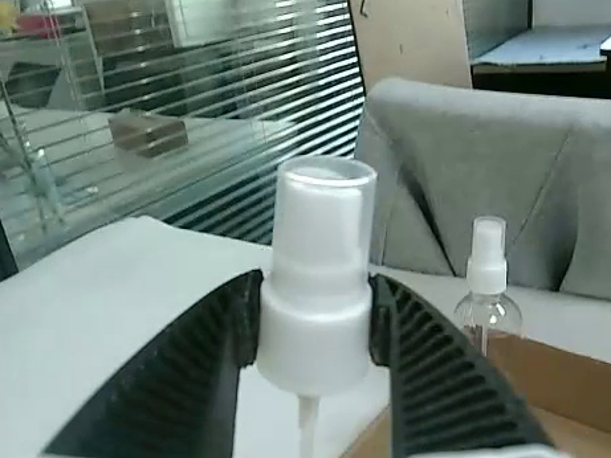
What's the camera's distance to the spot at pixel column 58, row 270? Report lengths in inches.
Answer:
29 in
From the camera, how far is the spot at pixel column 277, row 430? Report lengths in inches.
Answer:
17 in
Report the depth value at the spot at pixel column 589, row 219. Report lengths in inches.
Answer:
19 in
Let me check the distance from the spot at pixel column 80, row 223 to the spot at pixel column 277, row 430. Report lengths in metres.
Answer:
0.54 m
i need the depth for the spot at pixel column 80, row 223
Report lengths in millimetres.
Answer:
863 mm
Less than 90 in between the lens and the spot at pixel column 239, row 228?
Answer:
yes
